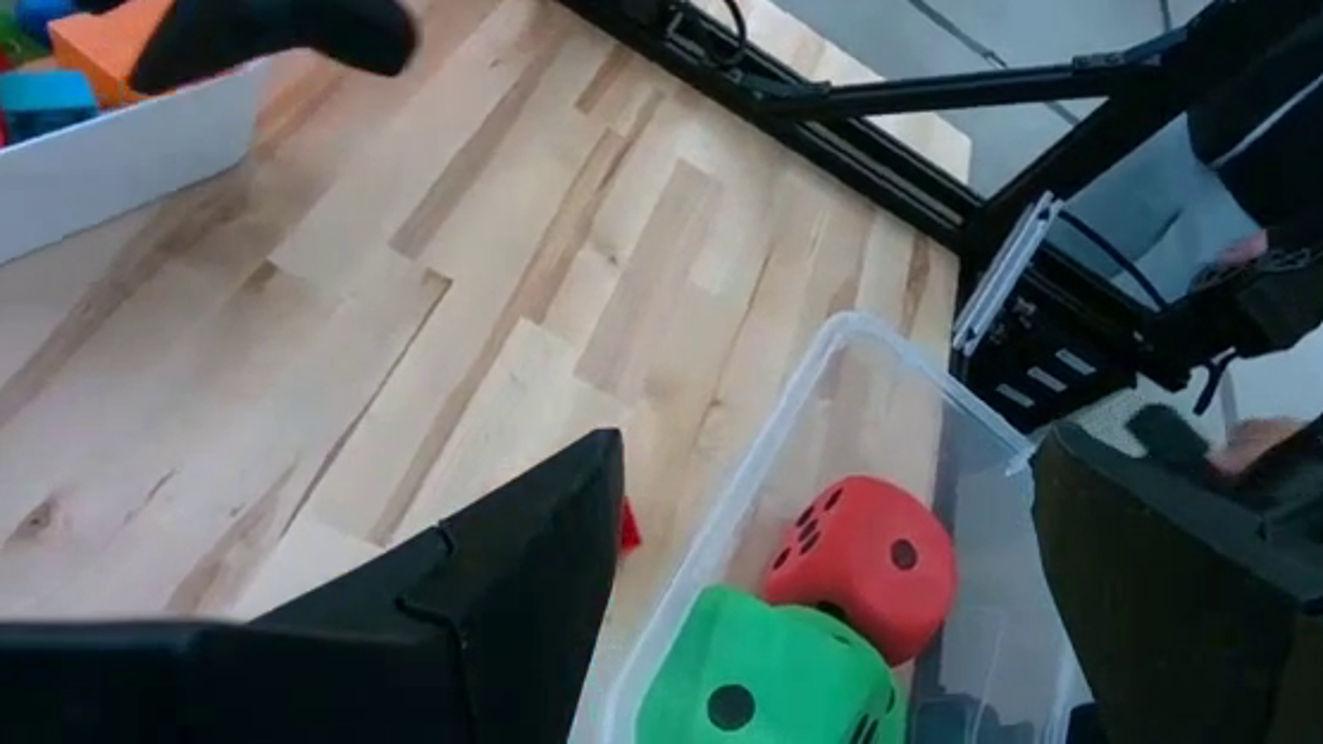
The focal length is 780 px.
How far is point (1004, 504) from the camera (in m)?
0.461
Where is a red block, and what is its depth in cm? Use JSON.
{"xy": [861, 566], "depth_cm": 40.9}
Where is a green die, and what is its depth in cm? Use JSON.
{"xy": [778, 661], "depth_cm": 29.6}
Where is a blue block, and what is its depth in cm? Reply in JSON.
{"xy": [46, 101], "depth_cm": 33.6}
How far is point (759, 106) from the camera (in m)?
0.654
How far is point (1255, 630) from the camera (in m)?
0.063
